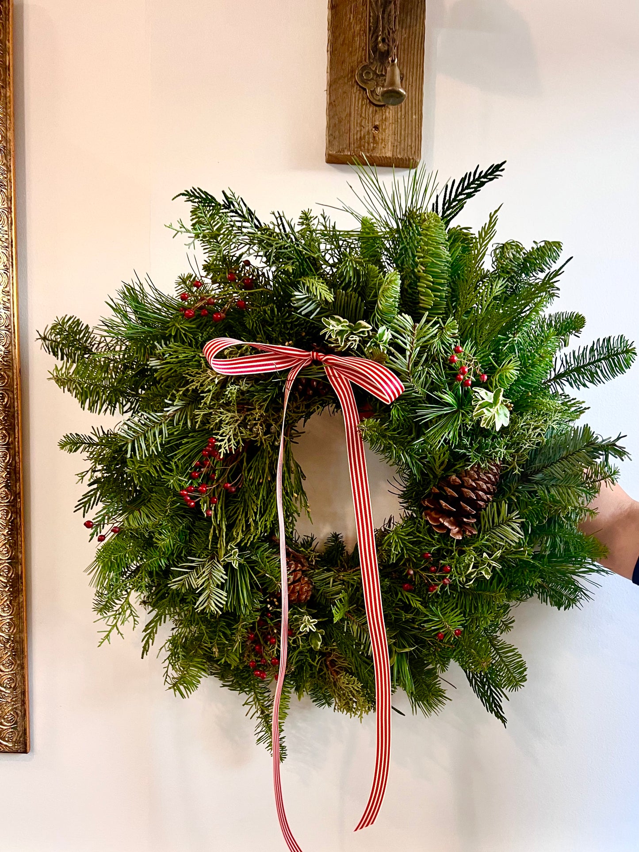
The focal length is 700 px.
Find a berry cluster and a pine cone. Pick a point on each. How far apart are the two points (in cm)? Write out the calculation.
Berry cluster: pixel (212, 303), depth ~ 69.2 cm
Pine cone: pixel (462, 499), depth ~ 68.1 cm
Gap in the image plane ~ 31.1 cm
Depth gap = 69.2 - 68.1 = 1.1 cm
Distance = sqrt(gap in the image plane**2 + depth gap**2) = sqrt(31.1**2 + 1.1**2) = 31.1 cm
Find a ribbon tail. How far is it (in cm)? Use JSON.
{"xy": [370, 590], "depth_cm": 65.1}
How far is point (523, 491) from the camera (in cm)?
69.1
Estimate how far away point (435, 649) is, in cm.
74.7
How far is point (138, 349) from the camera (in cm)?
71.5
